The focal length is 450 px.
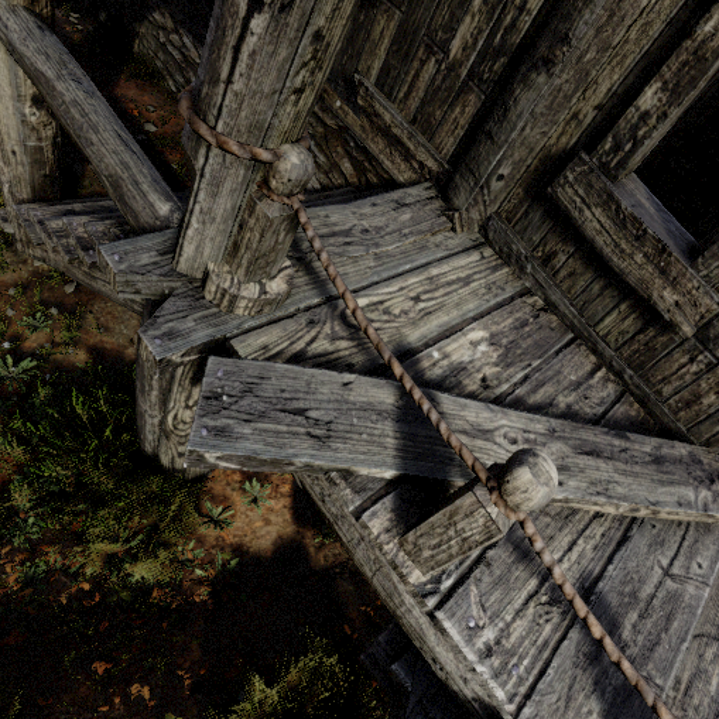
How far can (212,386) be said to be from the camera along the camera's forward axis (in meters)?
2.05

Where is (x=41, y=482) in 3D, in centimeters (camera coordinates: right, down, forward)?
(-245, 96, 366)

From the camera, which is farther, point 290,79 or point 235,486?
point 235,486

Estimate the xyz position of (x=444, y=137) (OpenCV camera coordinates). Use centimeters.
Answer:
(67, -173, 354)

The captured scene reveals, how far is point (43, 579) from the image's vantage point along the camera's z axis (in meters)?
3.35

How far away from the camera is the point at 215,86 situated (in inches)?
67.7

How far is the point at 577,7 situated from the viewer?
8.59ft

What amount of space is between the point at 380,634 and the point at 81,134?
3.16m

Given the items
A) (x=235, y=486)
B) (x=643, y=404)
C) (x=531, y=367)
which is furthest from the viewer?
(x=235, y=486)

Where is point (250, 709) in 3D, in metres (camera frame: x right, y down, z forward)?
(-0.66, 2.16, 2.79)

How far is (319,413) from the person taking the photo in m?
2.11

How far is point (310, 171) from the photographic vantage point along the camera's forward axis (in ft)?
6.27

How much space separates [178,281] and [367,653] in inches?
81.7

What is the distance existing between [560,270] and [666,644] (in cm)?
242

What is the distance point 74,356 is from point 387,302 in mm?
3188

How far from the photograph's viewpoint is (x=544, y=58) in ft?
9.22

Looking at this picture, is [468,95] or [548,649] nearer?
[548,649]

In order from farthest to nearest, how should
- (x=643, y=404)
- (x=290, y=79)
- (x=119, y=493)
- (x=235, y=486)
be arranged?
(x=235, y=486)
(x=119, y=493)
(x=643, y=404)
(x=290, y=79)

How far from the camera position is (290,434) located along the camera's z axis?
2009 millimetres

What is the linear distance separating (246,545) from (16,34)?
3829 millimetres

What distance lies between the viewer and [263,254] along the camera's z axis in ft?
7.07

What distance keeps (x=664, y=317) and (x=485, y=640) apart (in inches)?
90.8

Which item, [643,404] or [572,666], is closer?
[572,666]
